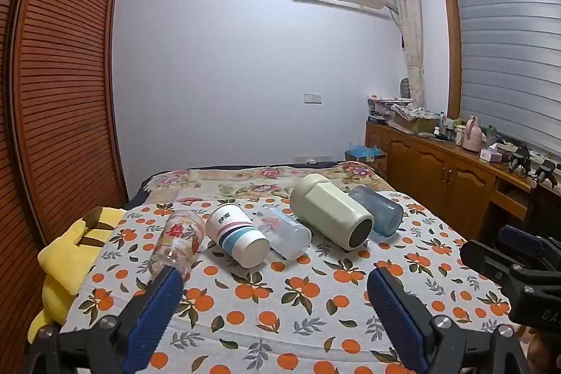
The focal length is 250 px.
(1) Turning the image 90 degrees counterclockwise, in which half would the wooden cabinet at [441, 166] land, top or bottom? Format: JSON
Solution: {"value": "top"}
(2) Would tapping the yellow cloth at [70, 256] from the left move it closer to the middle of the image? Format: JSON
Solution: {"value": "yes"}
